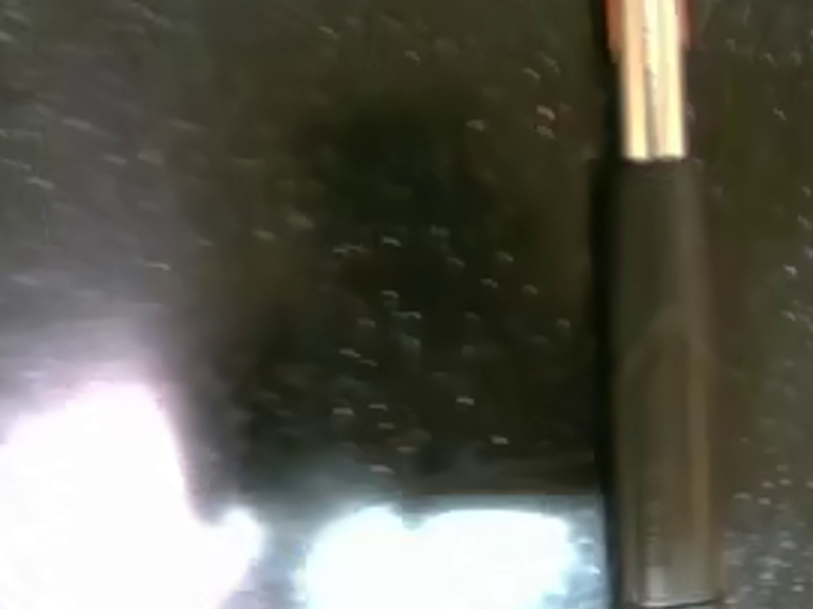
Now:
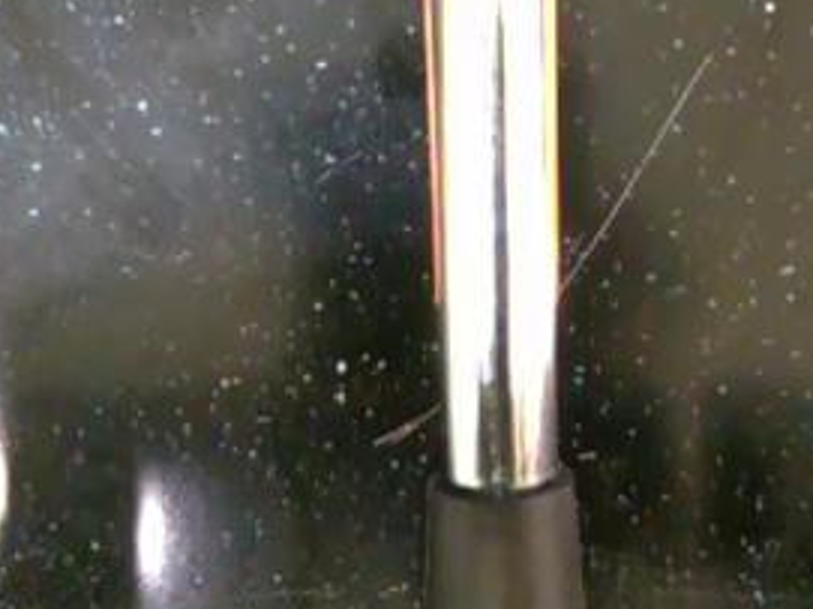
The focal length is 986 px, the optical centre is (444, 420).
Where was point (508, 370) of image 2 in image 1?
[659, 130]
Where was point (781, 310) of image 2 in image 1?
out of view
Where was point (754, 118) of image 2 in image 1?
out of view
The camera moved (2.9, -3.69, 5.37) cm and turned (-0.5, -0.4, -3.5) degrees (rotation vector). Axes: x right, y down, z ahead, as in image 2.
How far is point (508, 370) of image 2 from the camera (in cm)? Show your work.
In image 1: (659, 130)
Lens distortion: small
With the camera's turn undone = (659, 130) rotated by (0.5, 0.4, 3.5) degrees = (684, 134)
Parallax in y = 134 − 370 = -236 px
Pixels from centre = 134 − 420 = -286 px
Depth = (focal length × move down − pixels from centre × move ahead) ÷ parallax = (986 × (-3.69) − (-286) × 5.37) ÷ (-236) = (-3638.34 − (-1535.82)) ÷ (-236) = -2102.52 ÷ (-236) = 8.9 cm
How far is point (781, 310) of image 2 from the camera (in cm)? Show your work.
In image 1: out of view, so can't triangulate
Depth ≈ 9.0 cm
